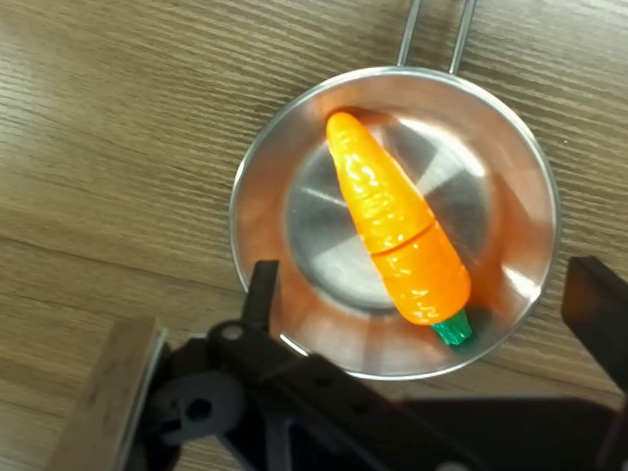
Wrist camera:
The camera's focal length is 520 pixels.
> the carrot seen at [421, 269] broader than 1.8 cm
yes
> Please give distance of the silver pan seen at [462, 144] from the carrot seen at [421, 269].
6.0 cm
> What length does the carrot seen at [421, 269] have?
11.5 cm
